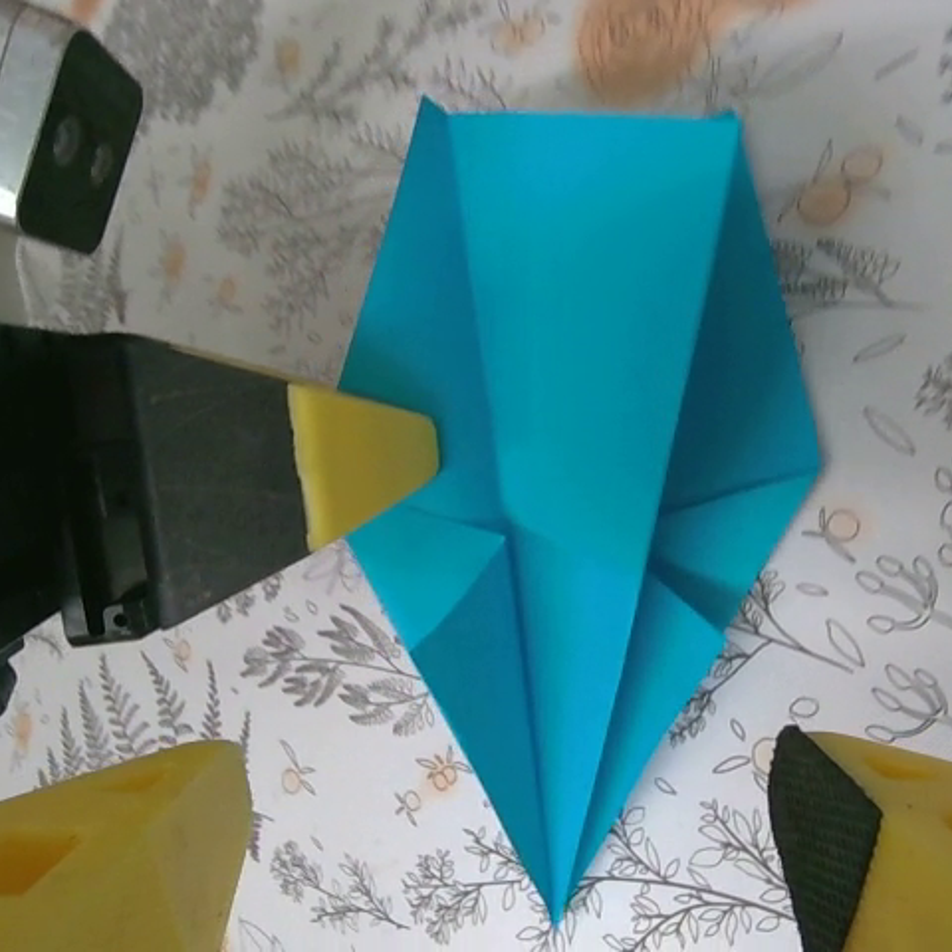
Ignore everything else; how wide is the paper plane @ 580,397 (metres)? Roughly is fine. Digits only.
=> 0.10
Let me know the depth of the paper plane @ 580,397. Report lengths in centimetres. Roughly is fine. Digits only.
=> 17
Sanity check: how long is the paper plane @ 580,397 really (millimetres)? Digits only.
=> 165
